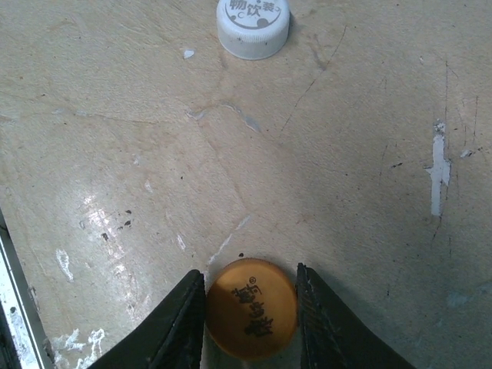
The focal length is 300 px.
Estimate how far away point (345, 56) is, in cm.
12.5
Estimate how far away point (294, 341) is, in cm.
9.9
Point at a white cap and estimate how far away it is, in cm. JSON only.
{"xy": [251, 26], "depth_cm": 11.6}
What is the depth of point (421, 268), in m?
0.10
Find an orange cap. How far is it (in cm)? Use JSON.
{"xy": [251, 300], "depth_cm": 9.3}
